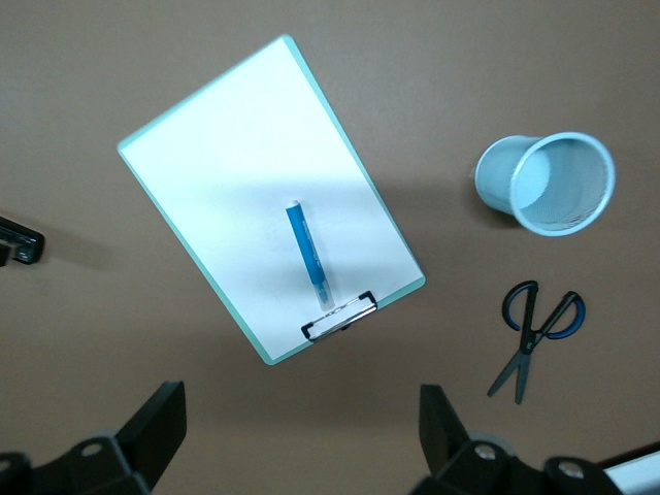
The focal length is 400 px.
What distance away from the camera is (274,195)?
0.442 meters

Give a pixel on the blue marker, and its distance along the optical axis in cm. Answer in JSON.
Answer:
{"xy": [308, 255], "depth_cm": 44.5}

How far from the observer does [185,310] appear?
48.0cm

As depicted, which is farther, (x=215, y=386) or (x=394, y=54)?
(x=215, y=386)

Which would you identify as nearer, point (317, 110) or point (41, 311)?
point (317, 110)

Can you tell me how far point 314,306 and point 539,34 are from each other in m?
0.375

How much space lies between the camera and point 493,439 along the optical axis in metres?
0.522

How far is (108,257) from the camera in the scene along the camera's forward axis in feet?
1.522

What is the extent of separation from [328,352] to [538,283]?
26.4 cm

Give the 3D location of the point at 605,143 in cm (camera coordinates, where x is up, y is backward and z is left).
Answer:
(11.4, -42.6, -29.4)

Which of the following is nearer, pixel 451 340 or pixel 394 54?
pixel 394 54

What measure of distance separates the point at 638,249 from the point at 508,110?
224 mm

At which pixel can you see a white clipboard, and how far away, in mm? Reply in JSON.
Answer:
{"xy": [236, 176], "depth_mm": 437}

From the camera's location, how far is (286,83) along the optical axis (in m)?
0.413

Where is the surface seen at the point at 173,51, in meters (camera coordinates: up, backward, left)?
(0.204, -0.407, 0.163)

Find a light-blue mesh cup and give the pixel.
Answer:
(547, 185)

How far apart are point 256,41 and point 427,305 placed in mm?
346

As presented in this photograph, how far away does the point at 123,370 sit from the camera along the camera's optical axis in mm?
502

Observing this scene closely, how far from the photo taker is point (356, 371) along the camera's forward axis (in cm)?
49.9

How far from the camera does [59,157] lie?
17.14 inches
